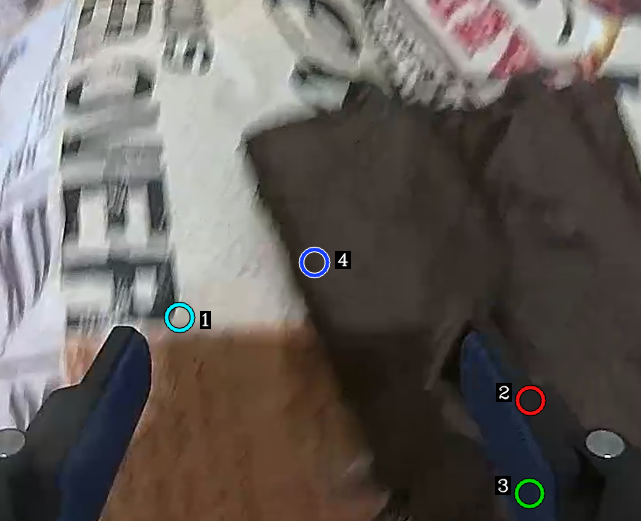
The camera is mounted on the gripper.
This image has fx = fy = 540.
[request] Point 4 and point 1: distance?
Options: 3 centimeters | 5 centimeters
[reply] 5 centimeters
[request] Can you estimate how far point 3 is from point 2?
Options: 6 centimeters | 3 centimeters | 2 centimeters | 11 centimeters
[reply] 2 centimeters
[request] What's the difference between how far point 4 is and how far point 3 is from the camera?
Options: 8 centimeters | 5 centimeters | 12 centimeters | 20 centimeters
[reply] 12 centimeters
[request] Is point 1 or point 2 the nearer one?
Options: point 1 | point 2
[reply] point 2
